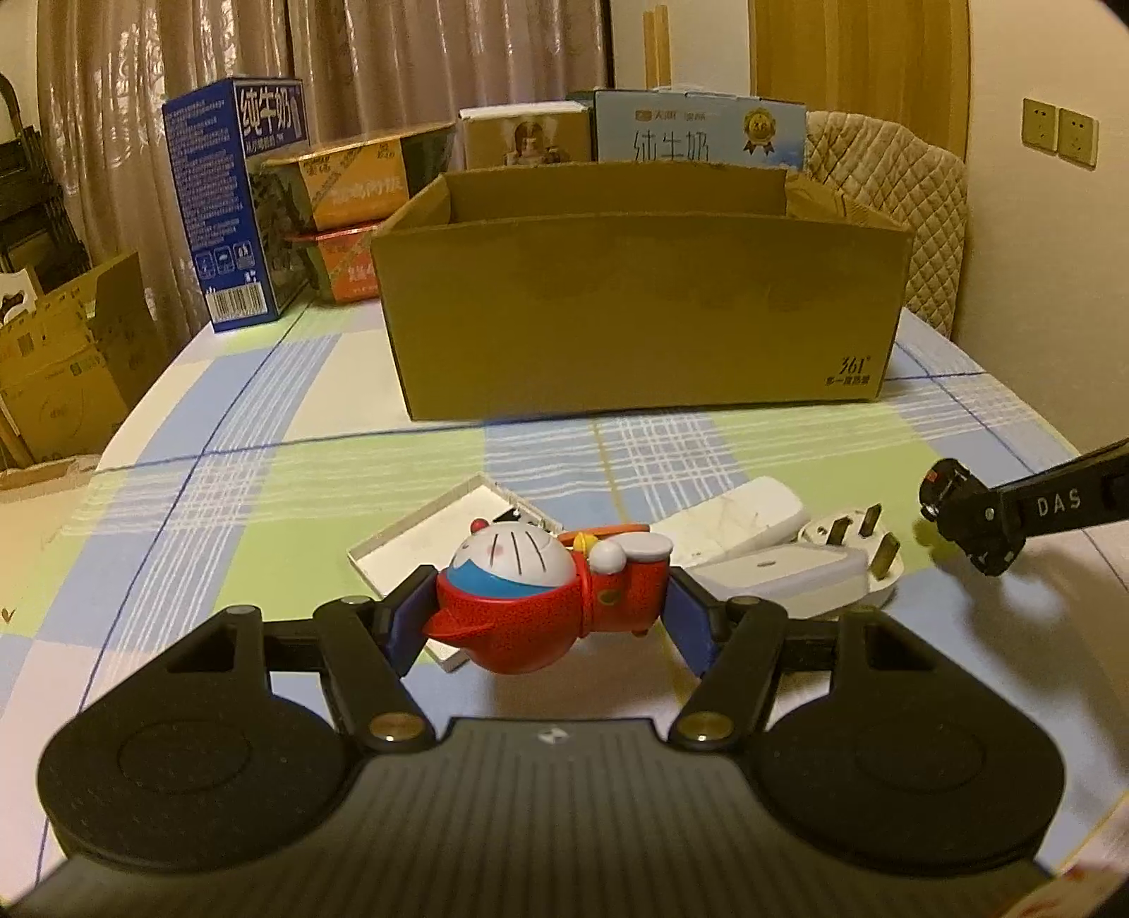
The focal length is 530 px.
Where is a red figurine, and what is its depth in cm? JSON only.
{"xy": [519, 597], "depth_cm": 12.7}
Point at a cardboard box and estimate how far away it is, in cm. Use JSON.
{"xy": [633, 284], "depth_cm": 28.4}
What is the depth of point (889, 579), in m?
0.192
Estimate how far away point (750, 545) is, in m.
0.227
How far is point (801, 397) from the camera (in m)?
0.333
